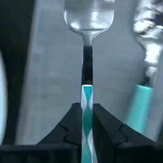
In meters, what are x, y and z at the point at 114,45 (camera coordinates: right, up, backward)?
(0.027, 0.029, -0.135)

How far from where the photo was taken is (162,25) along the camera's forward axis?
0.412 feet

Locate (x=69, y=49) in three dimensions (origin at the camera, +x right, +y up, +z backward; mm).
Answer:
(-10, 27, -136)

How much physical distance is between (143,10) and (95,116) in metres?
0.089

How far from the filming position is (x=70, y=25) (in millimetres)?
96

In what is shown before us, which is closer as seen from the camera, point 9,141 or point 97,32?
point 97,32

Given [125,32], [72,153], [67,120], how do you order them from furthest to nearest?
[125,32] > [67,120] > [72,153]

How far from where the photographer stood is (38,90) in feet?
0.475

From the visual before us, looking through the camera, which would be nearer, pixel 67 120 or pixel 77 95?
pixel 67 120

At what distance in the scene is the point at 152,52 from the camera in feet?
0.434

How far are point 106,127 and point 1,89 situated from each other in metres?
0.114

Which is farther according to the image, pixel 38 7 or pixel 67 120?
pixel 38 7

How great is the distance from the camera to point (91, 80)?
0.102 m

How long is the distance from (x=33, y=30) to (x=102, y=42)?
2.28 inches

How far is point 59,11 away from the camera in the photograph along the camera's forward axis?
13.2cm

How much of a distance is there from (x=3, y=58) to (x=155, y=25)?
0.429ft

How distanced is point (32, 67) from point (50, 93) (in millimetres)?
28

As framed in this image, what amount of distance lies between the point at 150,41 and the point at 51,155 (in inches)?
4.81

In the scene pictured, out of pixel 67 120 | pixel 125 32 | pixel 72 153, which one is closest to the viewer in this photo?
pixel 72 153

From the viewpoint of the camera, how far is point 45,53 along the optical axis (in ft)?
0.454

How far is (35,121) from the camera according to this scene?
0.494 ft

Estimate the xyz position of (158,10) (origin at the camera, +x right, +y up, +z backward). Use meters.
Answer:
(0.056, 0.051, -0.123)

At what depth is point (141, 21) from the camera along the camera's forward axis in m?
0.127
